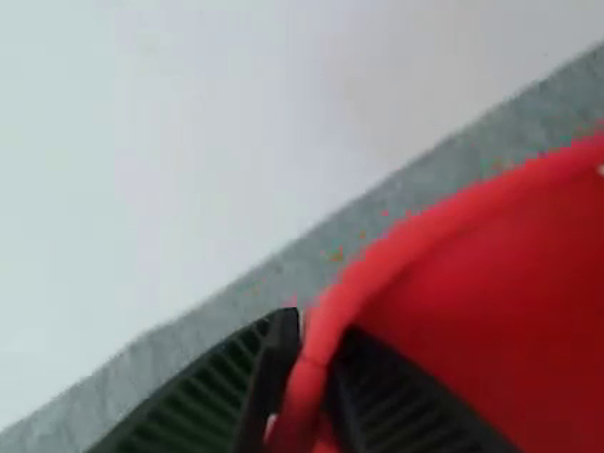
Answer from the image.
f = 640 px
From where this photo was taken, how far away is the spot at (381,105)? approx. 11.7 in
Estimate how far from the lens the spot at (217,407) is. approx. 4.1 in
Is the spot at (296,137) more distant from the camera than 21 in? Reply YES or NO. NO
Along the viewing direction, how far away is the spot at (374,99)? approx. 11.6 in
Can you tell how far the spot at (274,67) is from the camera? approx. 10.4 in
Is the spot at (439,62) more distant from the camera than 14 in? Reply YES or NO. NO
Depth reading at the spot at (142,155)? approx. 10.9 in
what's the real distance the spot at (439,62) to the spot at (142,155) approx. 5.4 in
